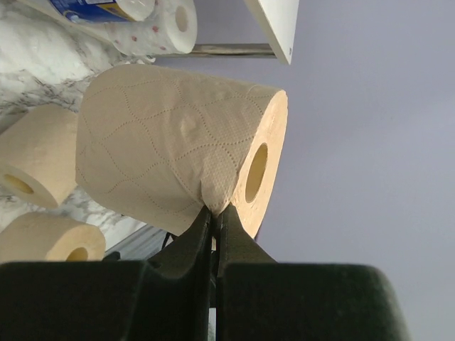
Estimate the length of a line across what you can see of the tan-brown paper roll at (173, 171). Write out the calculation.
True size ≈ 9.0 cm
Opposite edges: (163, 228), (191, 72)
Apparent size = √((191 − 163)² + (228 − 72)²) = 158 px
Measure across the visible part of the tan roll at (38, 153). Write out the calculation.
True size ≈ 14.0 cm
Opposite edges: (37, 204), (39, 106)
Apparent size = √((39 − 37)² + (204 − 106)²) = 98 px
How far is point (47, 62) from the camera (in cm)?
43.5
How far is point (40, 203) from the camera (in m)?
0.400
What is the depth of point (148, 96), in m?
0.146
